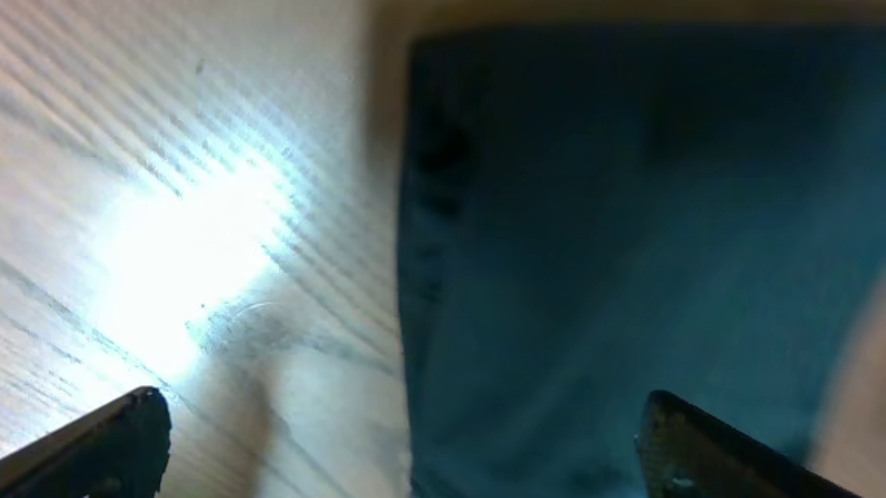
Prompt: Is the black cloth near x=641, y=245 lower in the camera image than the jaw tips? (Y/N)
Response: N

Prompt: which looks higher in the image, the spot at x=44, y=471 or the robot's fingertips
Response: the robot's fingertips

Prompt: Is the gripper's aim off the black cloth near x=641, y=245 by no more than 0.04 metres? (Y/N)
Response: N

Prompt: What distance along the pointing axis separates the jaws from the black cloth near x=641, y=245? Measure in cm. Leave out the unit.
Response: 10.3

